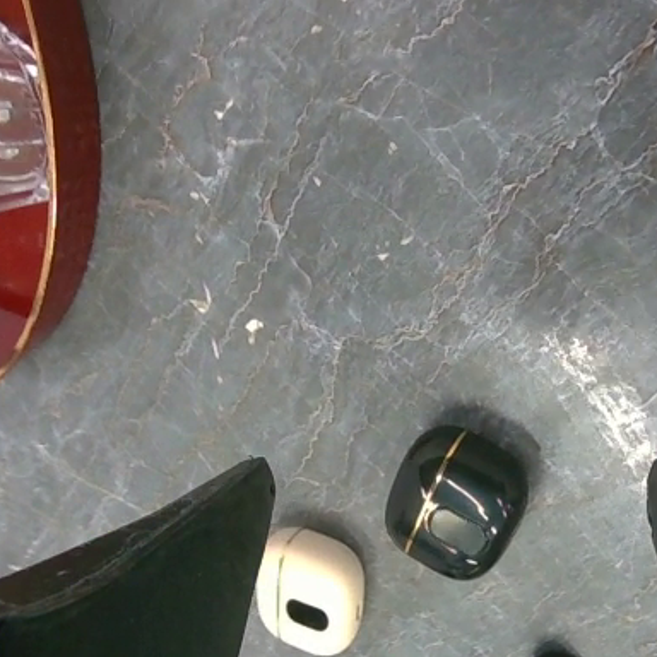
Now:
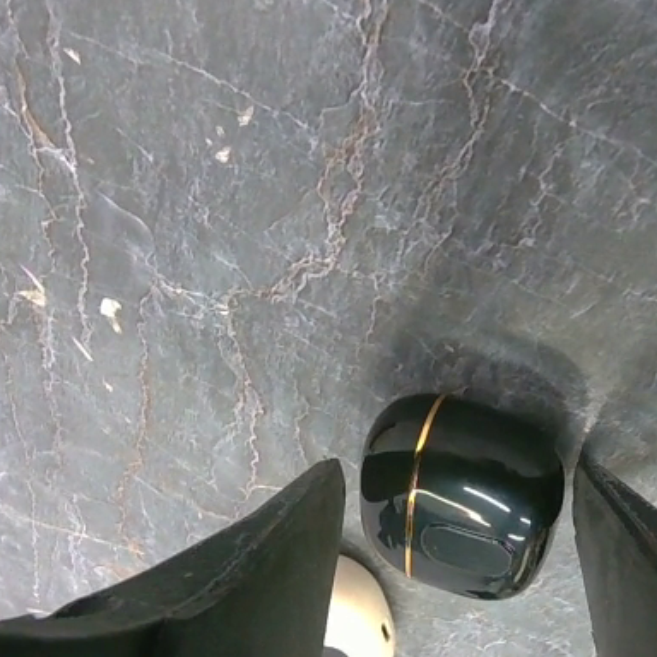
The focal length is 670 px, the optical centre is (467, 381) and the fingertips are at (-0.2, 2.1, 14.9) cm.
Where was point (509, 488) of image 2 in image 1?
[496, 496]
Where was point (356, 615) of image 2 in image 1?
[343, 592]
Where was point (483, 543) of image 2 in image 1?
[471, 527]
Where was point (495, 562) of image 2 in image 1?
[474, 543]
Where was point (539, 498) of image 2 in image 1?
[510, 512]
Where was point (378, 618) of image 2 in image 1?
[357, 599]
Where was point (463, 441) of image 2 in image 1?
[475, 459]
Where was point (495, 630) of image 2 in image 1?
[438, 631]
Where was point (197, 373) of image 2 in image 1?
[295, 384]
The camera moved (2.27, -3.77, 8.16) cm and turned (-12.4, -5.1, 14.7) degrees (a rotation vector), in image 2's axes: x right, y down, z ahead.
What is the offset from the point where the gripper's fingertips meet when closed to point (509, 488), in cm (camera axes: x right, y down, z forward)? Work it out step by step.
In image 1: (496, 496)
Lens distortion: small
Without the rotation = (496, 496) rotated by (12.4, 5.1, -14.7) degrees = (565, 333)
Shift in y = 333 - 488 = -155 px
Pixels from centre = 333 - 381 = -48 px
Depth = (focal length × move down - pixels from centre × move ahead) / shift = (670 × (-3.77) - (-48) × 8.16) / (-155) = (-2525.9 - (-391.68)) / (-155) = -2134.22 / (-155) = 13.8 cm
Right of the camera = (x - centre x) × depth / focal length = (509 - 467) × 13.8 / 670 = 0.9 cm
Down from the camera = (y - centre y) × depth / focal length = (488 - 381) × 13.8 / 670 = 2.2 cm
From the fingertips = (right, down, depth) - fingertips = (0.9, 2.2, 13.8) - (-0.2, 2.1, 14.9) = (1.1, 0.1, -1.1) cm
Between the fingers? yes
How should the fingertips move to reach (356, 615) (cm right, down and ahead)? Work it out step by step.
In image 1: (343, 592)
Lens distortion: small
Without the rotation = (343, 592) rotated by (12.4, 5.1, -14.7) degrees = (444, 456)
Shift in y = 456 - 615 = -159 px
Pixels from centre = 456 - 381 = 75 px
Depth = (focal length × move down - pixels from centre × move ahead) / shift = (670 × (-3.77) - 75 × 8.16) / (-159) = (-2525.9 - 612) / (-159) = -3137.9 / (-159) = 19.7 cm
Right of the camera = (x - centre x) × depth / focal length = (356 - 467) × 19.7 / 670 = -3.3 cm
Down from the camera = (y - centre y) × depth / focal length = (615 - 381) × 19.7 / 670 = 6.9 cm
From the fingertips = (right, down, depth) - fingertips = (-3.3, 6.9, 19.7) - (-0.2, 2.1, 14.9) = (-3.1, 4.8, 4.8) cm
Between the fingers? no
